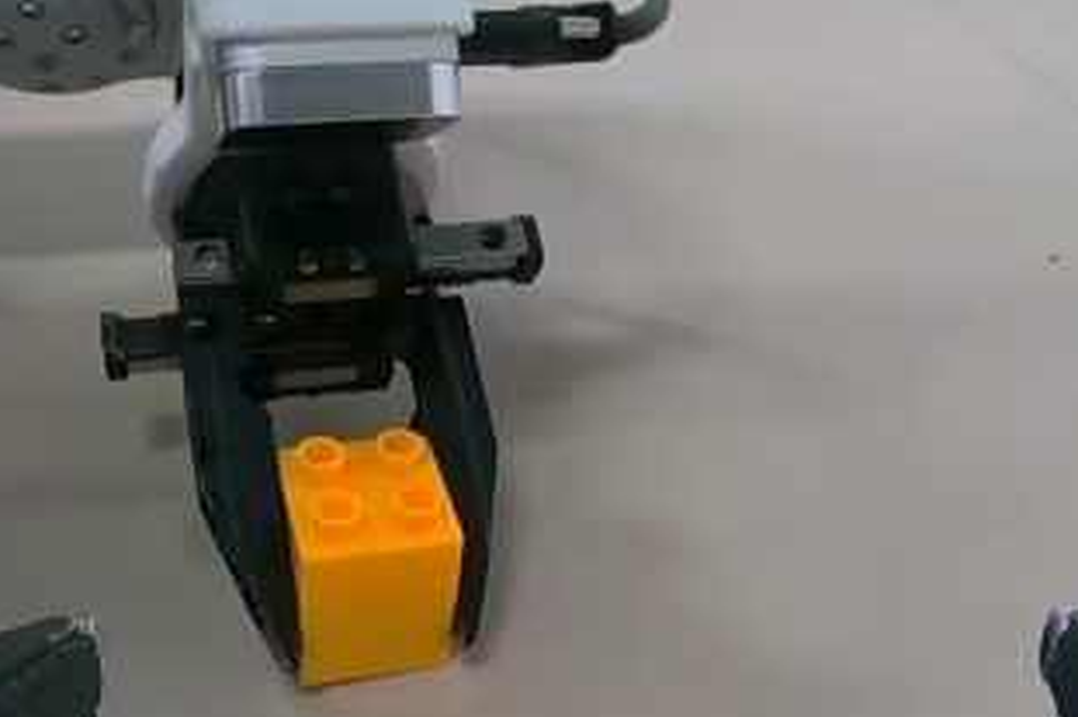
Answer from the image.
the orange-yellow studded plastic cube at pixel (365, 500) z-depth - 25.6 cm
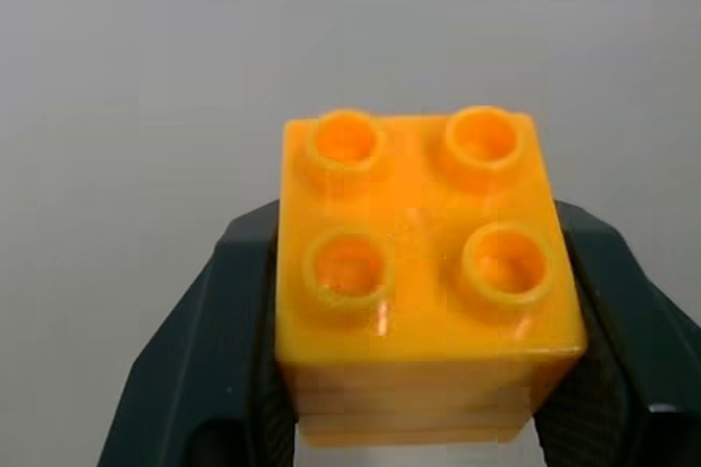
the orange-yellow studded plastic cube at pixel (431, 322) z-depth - 6.6 cm
